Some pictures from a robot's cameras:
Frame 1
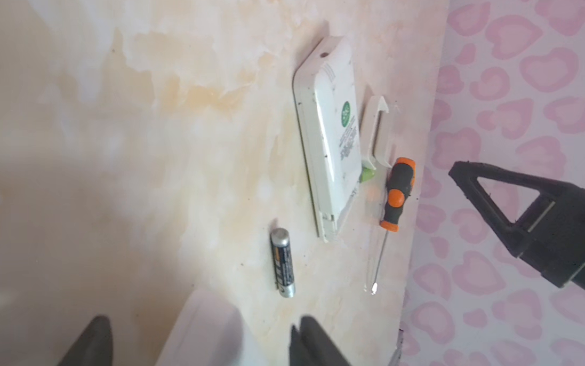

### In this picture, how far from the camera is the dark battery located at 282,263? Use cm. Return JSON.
{"answer_cm": 21.3}

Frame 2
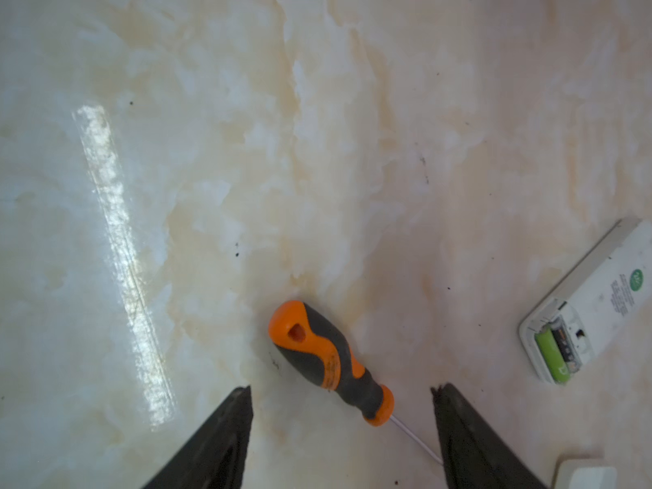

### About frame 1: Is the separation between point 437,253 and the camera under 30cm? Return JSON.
{"answer": false}

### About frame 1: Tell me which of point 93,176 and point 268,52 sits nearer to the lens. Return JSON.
{"answer": "point 93,176"}

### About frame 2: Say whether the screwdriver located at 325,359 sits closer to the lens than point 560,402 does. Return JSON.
{"answer": true}

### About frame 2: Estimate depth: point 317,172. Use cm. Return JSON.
{"answer_cm": 13.8}

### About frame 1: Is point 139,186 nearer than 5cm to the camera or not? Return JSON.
{"answer": false}

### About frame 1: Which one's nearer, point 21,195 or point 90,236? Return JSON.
{"answer": "point 21,195"}

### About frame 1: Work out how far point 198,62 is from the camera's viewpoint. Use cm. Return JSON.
{"answer_cm": 12.6}

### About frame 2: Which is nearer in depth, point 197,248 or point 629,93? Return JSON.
{"answer": "point 197,248"}

